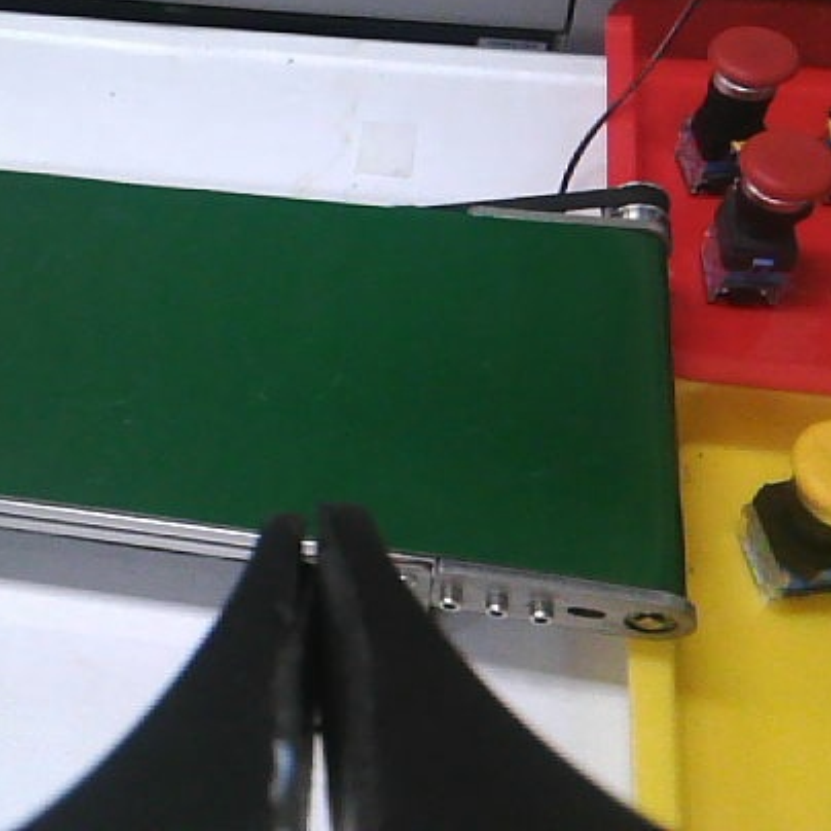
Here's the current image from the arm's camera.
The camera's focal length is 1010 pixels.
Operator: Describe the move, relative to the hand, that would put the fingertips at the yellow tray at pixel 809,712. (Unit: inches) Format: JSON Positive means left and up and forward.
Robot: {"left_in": -6.6, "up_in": -7.1, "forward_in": 7.3}
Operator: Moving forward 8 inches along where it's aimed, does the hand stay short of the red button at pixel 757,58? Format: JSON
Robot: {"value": true}
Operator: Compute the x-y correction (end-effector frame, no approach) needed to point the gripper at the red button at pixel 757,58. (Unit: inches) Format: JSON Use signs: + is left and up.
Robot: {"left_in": -7.5, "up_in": 0.8}
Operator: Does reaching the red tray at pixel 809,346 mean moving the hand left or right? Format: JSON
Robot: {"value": "right"}
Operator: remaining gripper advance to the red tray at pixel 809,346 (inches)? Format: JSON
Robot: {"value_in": 12.3}
